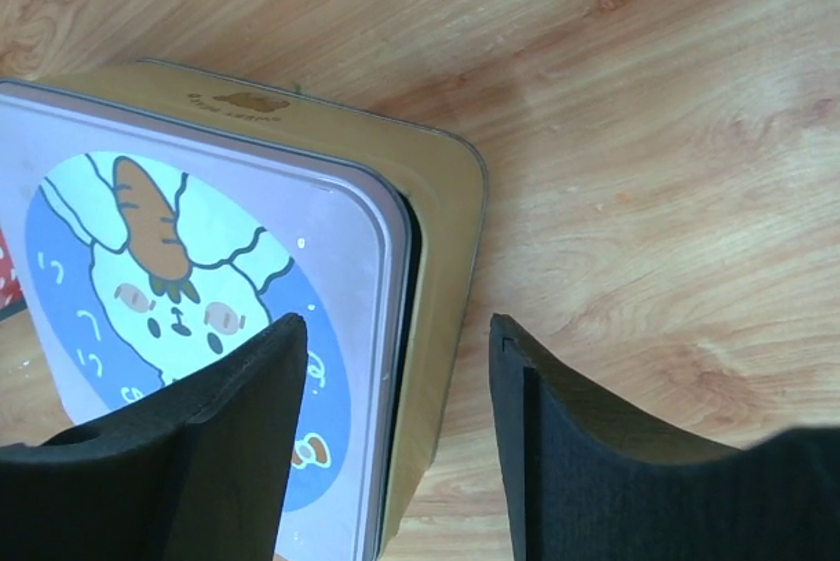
[INFO] gap fingertips the lid seen at (187, 232) (metres): 0.09
